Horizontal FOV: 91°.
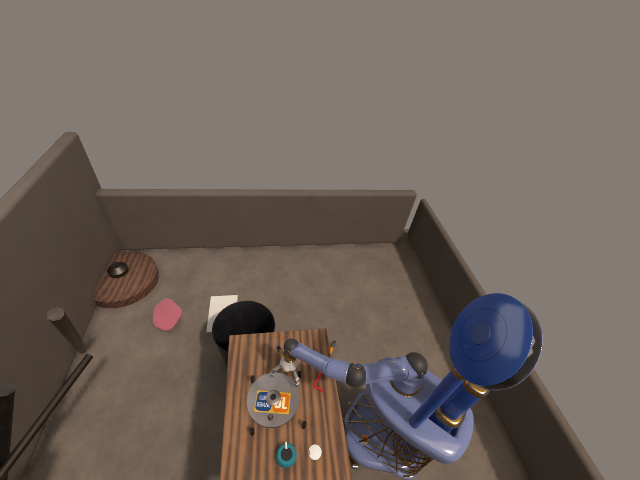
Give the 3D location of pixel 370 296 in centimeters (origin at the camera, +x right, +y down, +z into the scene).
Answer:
(49.7, 55.6, 311.8)

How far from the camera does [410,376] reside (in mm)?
1395

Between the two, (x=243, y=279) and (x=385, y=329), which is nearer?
(x=385, y=329)

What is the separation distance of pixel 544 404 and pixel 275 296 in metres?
2.149

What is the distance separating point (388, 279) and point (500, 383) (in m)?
2.473

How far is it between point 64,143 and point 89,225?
65.9 centimetres

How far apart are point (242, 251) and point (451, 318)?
7.163 ft

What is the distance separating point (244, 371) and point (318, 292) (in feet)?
4.820

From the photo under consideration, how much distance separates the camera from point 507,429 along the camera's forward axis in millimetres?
2300

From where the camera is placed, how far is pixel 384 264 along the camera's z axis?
3458 mm

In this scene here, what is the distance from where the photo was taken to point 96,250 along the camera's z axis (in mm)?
2736

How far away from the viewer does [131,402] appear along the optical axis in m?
2.221

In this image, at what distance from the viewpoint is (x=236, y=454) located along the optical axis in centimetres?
141.3

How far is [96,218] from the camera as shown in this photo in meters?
2.749

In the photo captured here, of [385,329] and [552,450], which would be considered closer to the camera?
[552,450]

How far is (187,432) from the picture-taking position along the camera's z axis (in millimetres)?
2125

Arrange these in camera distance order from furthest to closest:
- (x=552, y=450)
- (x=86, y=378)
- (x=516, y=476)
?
(x=86, y=378) → (x=516, y=476) → (x=552, y=450)

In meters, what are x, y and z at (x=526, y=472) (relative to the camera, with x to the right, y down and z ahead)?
(1.396, 1.572, 2.144)

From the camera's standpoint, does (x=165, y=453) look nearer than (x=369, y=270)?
Yes

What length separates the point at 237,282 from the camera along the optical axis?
307.6 centimetres

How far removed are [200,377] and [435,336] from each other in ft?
6.586

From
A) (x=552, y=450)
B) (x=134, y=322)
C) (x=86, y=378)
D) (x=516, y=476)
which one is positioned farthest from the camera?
(x=134, y=322)

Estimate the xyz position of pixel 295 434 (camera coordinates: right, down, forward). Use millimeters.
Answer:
(-115, 916, 1493)
